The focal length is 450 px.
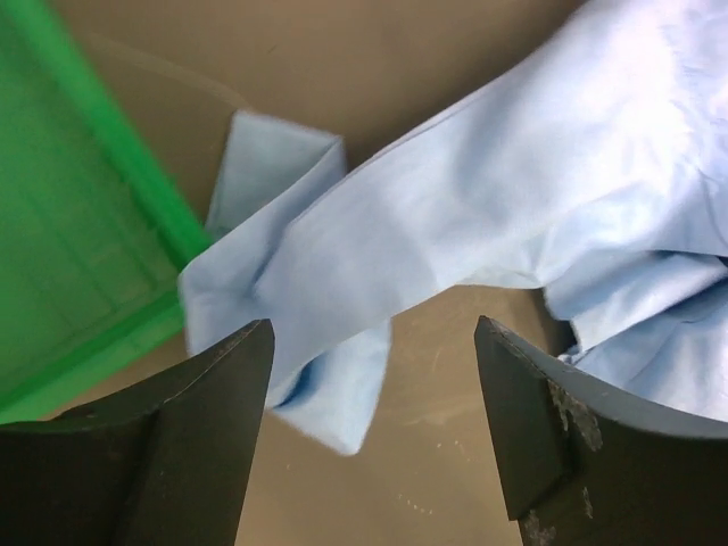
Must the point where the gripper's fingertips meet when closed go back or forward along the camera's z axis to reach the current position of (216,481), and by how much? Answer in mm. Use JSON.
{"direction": "back", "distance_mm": 51}

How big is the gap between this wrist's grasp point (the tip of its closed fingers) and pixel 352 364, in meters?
0.063

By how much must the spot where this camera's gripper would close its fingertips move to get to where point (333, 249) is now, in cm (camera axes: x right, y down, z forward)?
(-1.6, -2.9, 3.7)

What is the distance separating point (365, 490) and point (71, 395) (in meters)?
0.182

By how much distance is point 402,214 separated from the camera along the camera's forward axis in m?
0.188

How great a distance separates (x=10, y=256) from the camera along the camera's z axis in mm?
228

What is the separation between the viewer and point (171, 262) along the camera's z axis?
244 millimetres

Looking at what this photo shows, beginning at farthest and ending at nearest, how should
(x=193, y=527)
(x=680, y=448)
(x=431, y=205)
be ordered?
(x=431, y=205) → (x=193, y=527) → (x=680, y=448)

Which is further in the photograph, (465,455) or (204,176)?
(465,455)

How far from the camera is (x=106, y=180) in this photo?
0.762ft

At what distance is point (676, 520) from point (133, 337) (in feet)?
0.645

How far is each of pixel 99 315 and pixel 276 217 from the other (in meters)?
0.123

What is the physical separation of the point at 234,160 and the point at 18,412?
0.154m

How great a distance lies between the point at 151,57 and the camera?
0.229 meters

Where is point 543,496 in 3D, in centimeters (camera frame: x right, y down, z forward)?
(3.5, 4.5, 8.9)

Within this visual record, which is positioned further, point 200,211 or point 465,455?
point 465,455

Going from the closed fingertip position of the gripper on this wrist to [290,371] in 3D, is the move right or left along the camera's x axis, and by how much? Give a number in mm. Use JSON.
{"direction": "left", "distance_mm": 34}

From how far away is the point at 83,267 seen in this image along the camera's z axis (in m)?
0.236

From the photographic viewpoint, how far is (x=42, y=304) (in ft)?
0.768

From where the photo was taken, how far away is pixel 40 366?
0.235m

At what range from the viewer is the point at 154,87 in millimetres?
231

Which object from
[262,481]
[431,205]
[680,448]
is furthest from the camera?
[262,481]

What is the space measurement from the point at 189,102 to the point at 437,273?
0.531 feet

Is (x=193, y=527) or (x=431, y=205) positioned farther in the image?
(x=431, y=205)

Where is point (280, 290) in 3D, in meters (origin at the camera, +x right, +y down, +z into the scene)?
(-0.038, 0.007, 0.190)

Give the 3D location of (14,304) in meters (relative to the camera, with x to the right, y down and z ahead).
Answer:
(-0.187, 0.016, 0.231)

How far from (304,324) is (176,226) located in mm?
69
